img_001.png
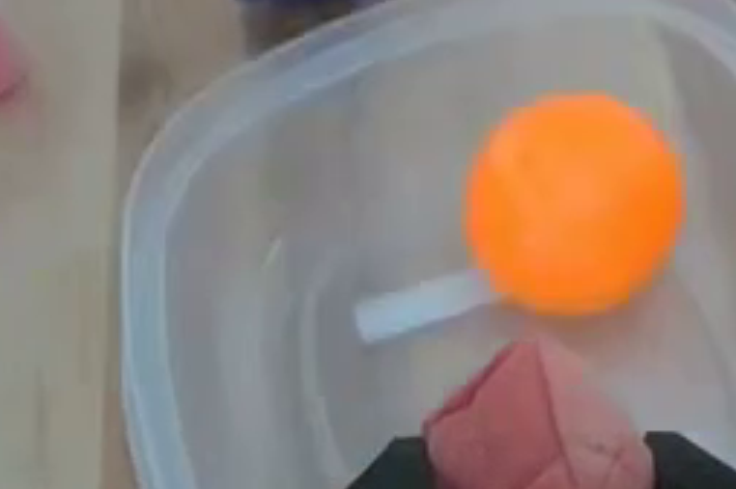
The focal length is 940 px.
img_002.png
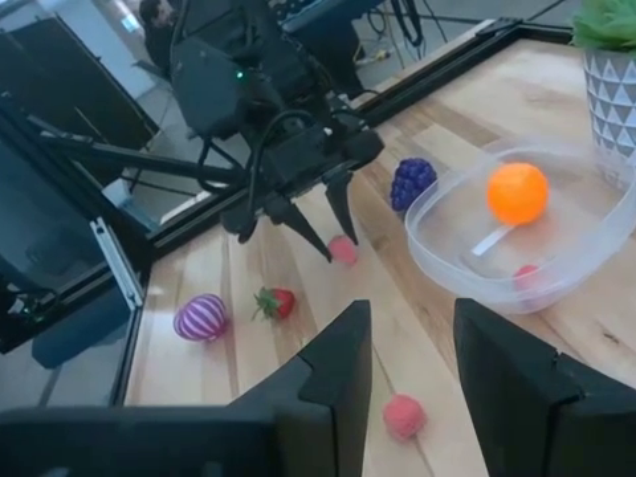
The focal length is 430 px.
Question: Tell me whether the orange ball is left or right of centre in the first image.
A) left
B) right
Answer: B) right

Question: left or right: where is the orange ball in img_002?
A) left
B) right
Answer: B) right

